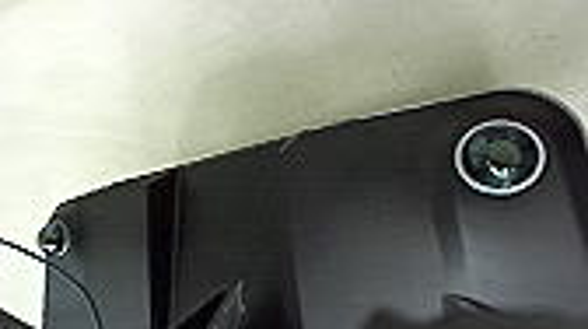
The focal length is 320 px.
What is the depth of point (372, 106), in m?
0.542
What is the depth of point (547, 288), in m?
0.211
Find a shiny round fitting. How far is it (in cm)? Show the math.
Location: (498, 155)
Endpoints: (500, 120), (500, 194)
Span in the image = 194 - 120 = 74 px
Actual span ≈ 5.2 cm
Distance from the camera = focal length * actual span / span in the image = 320 * 5.2 / 74 = 22.5 cm
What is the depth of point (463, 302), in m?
0.184
